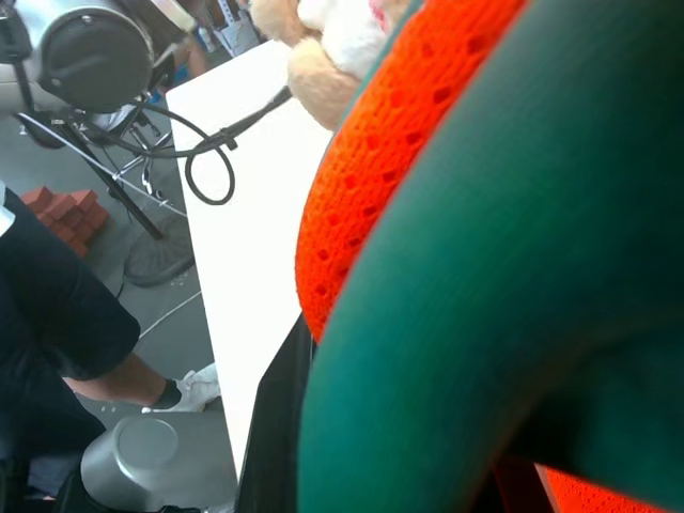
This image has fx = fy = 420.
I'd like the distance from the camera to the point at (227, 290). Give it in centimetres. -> Roughly 34.8 cm.
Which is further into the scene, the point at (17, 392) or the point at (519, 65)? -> The point at (17, 392) lies farther out.
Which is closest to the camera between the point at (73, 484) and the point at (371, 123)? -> The point at (371, 123) is in front.
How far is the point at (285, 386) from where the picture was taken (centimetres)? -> It's 7.3 cm away.
